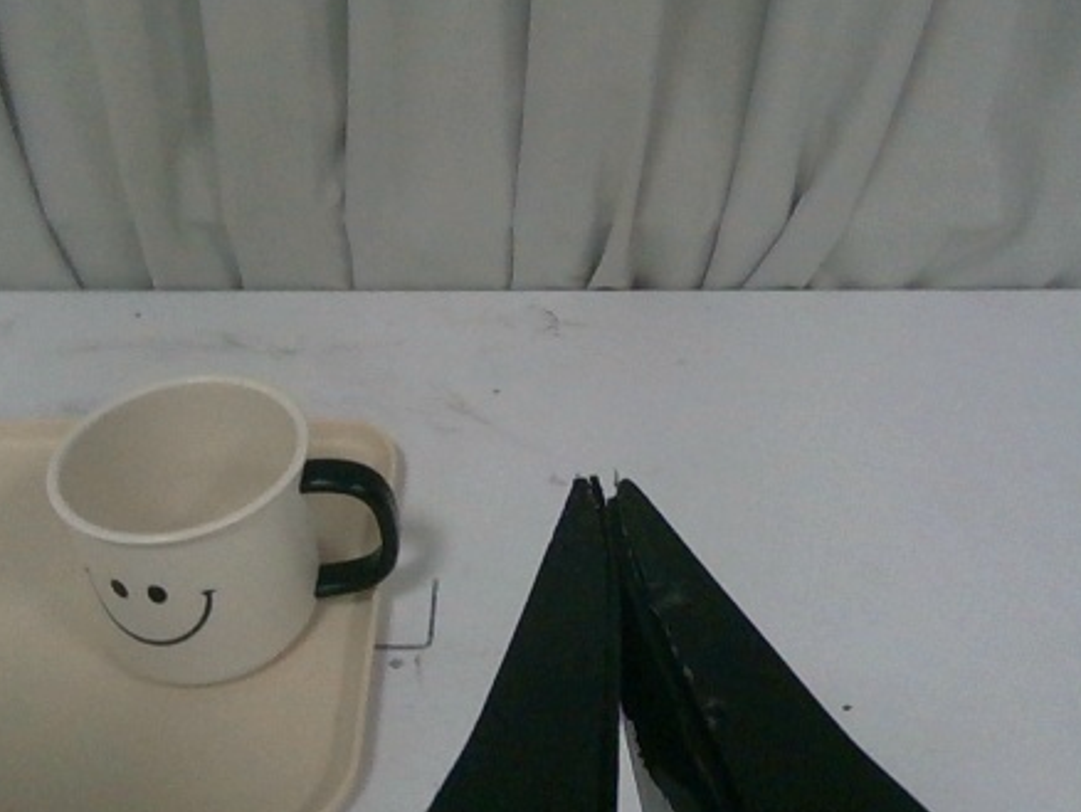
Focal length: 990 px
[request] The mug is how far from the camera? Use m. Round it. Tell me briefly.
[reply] Depth: 0.43 metres.
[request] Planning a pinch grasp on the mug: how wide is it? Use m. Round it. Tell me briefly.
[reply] Something like 0.11 metres.
